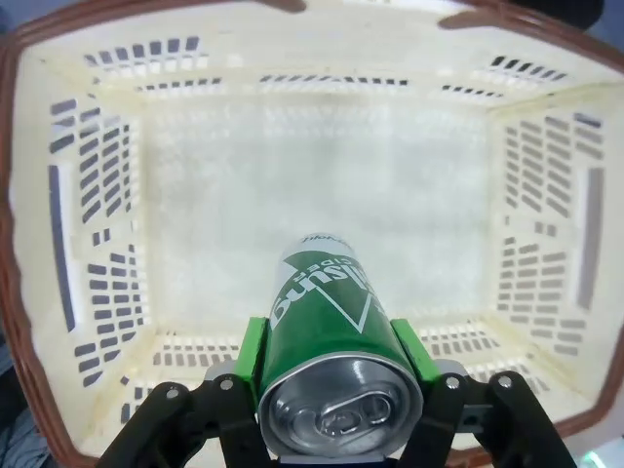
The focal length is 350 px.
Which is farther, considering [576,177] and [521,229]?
[521,229]

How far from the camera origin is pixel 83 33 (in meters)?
0.12

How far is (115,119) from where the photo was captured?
246 millimetres

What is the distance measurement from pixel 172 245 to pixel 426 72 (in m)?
0.27

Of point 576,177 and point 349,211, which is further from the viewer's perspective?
point 349,211

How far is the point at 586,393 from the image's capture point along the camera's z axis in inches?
7.42

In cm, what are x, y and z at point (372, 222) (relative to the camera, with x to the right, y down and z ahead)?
(6.0, -1.8, 33.9)

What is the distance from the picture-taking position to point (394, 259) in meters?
0.35

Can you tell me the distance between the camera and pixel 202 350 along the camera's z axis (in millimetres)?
309

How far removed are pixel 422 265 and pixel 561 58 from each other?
0.24 metres

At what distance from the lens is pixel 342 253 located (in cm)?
18.0

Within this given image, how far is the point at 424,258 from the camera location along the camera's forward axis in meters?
0.35

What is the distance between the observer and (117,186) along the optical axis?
0.26 m

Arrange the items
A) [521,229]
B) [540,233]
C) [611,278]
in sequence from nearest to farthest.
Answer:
[611,278] → [540,233] → [521,229]

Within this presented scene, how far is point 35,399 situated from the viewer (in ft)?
0.44

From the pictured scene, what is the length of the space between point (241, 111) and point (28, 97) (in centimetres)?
20.4

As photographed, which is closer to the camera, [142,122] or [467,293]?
[142,122]

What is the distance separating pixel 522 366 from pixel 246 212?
0.29 meters

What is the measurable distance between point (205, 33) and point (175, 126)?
168 mm

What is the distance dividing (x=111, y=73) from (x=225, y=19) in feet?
0.37

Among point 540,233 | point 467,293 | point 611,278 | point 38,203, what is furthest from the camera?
point 467,293

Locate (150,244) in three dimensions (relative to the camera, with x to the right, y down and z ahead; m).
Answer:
(-0.157, 0.003, 0.325)

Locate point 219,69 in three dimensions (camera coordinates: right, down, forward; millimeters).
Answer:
(-64, -121, 224)
